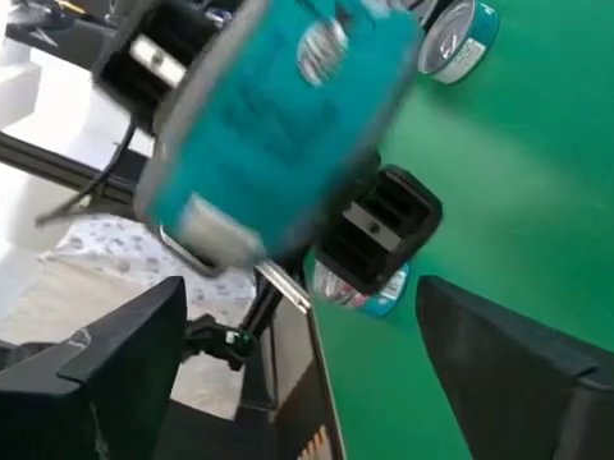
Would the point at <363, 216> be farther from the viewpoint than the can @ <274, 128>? Yes
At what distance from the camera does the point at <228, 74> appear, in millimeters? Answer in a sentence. The picture puts the point at <228, 74> at a depth of 75 mm.
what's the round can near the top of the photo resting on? it's resting on the green surface.
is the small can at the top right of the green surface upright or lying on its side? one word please sideways
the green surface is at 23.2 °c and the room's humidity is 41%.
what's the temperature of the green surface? 23.2 °c
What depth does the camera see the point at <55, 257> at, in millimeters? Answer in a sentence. The point at <55, 257> has a depth from the camera of 2913 mm.
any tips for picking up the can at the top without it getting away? grip it gently but firmly around its sides so it doesn't roll off.
